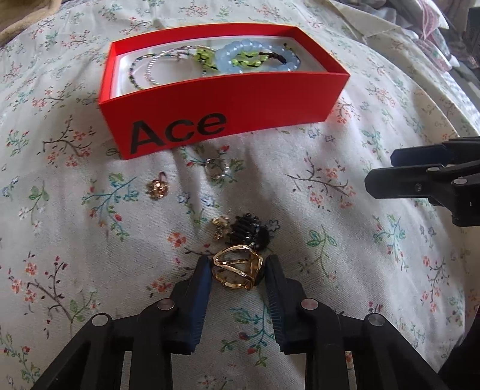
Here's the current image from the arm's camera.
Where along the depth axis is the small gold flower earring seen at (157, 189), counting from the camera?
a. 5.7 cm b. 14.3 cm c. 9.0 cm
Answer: b
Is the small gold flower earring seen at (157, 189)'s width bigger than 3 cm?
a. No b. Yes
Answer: a
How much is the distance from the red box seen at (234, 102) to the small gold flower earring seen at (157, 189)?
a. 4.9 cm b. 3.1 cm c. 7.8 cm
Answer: c
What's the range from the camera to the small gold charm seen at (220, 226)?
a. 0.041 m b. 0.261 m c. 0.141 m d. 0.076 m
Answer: c
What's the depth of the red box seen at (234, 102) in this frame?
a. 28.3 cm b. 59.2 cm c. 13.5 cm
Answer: c
